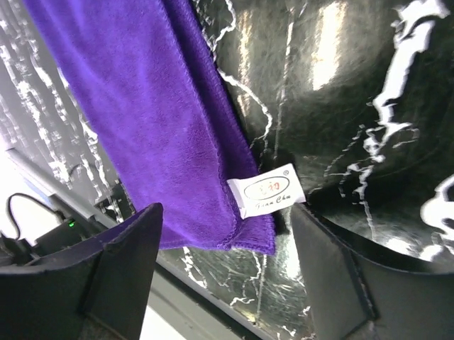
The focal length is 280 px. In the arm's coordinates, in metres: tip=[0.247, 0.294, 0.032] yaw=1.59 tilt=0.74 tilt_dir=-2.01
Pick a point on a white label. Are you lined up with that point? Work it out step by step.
White label: at (267, 193)
Spot straight below the gripper: (235, 201)
Gap right in the picture ≈ 0.015 m
Gap up in the picture ≈ 0.009 m
Picture right, in the arm's axes = (cos(yaw), sin(yaw)) = (cos(1.59), sin(1.59)) = (-0.019, 1.000)
Picture up, in the arm's axes = (-sin(yaw), cos(yaw)) = (-1.000, -0.019)
Move = gap right × picture right + gap up × picture up = 0.015 × (-0.019, 1.000) + 0.009 × (-1.000, -0.019) = (-0.009, 0.015) m
Goal = tip + move = (0.247, 0.294) + (-0.009, 0.015) = (0.238, 0.309) m
Length of the move = √((-0.009)² + 0.015²) = 0.017 m
Lined up (within 0.02 m)? 0.017 < 0.02, so yes
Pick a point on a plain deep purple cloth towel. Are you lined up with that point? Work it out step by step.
Plain deep purple cloth towel: at (135, 60)
Spot straight below the gripper: (235, 201)
Gap right in the picture ≈ -0.081 m
Gap up in the picture ≈ 0.065 m
Picture right, in the arm's axes = (cos(yaw), sin(yaw)) = (cos(1.59), sin(1.59)) = (-0.019, 1.000)
Picture up, in the arm's axes = (-sin(yaw), cos(yaw)) = (-1.000, -0.019)
Move = gap right × picture right + gap up × picture up = -0.081 × (-0.019, 1.000) + 0.065 × (-1.000, -0.019) = (-0.063, -0.082) m
Goal = tip + move = (0.247, 0.294) + (-0.063, -0.082) = (0.184, 0.212) m
Length of the move = √((-0.063)² + (-0.082)²) = 0.103 m
Lined up (within 0.02 m)? 0.103 ≥ 0.02, so no
